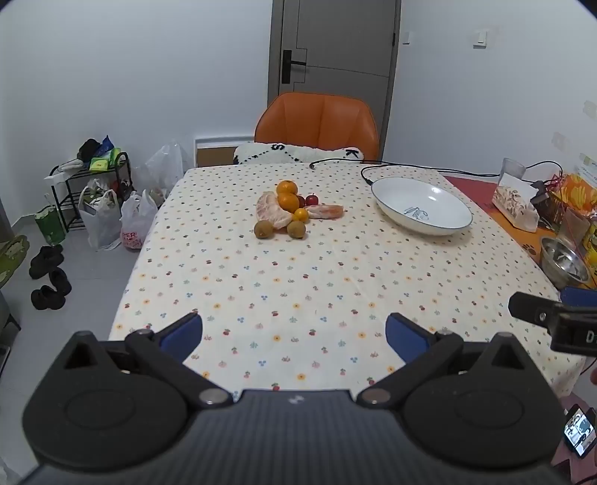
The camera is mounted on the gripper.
A straight line from the surface at (308,316) to the surface at (143,291) would be 20.1 centimeters long.
For the surface at (71,200) versus the surface at (151,36), closer to the camera is the surface at (151,36).
The scene depth at the surface at (415,264) is 37.7 centimeters.
Seen from the camera, the surface at (143,291) lies at a depth of 30.1 centimeters.
The surface at (322,353) sits 25.7 centimeters from the camera.
